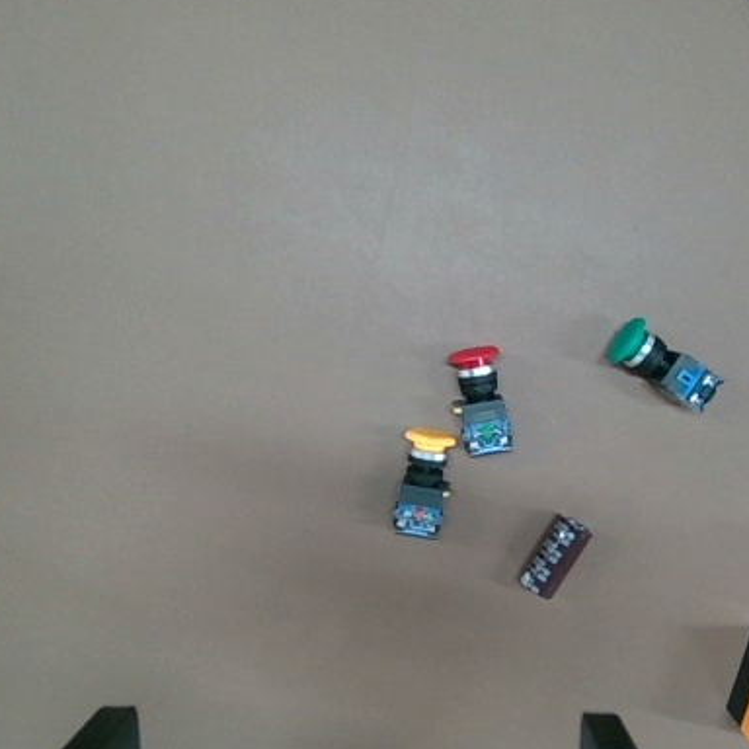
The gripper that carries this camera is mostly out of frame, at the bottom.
Q1. Looking at the image, does the red-capped button at (471, 357) sit to the right of the end effector? Answer yes or no.
A1. Yes.

Q2. How far is the red-capped button at (471, 357) beyond where the jaws currently end, along the gripper axis?
A2. 401 millimeters.

